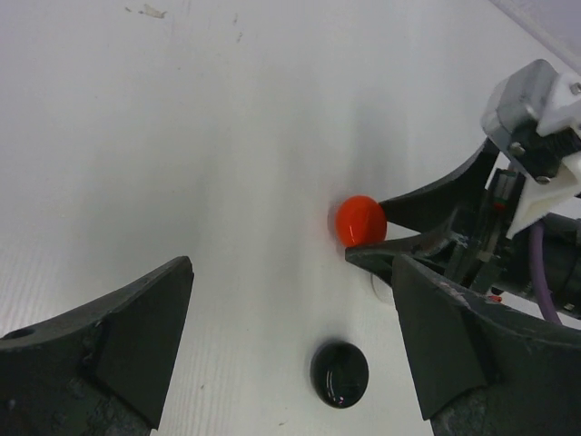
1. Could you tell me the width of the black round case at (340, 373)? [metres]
0.047 m
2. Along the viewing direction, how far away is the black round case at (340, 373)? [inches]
10.6 in
